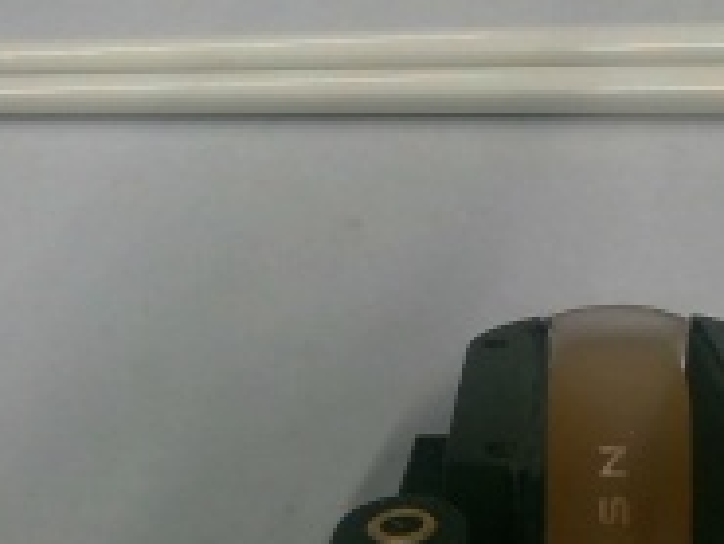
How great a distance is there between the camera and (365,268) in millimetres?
124

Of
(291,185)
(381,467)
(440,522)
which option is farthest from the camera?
(291,185)

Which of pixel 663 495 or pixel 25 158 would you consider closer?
pixel 663 495

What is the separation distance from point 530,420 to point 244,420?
0.051m

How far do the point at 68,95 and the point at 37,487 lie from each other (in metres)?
0.060

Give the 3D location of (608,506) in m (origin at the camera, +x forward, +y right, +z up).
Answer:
(0.074, 0.022, -0.022)

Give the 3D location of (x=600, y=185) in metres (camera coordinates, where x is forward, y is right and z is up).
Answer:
(0.125, 0.036, 0.013)

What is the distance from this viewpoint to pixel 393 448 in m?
0.111

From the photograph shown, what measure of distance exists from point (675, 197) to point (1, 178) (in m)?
0.100

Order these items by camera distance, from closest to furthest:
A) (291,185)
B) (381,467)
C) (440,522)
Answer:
(440,522) < (381,467) < (291,185)

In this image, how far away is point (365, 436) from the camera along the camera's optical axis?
113mm

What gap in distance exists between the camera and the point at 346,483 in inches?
4.34

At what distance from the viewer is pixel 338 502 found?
10.9cm

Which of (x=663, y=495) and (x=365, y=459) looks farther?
(x=365, y=459)

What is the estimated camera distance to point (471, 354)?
9.0 cm

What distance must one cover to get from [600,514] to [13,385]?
0.272 ft

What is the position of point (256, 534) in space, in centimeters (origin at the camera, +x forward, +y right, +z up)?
(10.9, -1.3, -3.3)

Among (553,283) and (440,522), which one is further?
(553,283)

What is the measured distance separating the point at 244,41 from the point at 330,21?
1.4 centimetres

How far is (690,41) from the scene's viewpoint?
5.26 inches

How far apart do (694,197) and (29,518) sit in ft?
0.329

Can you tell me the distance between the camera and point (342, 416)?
114 mm

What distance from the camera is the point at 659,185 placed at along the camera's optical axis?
12.4 cm
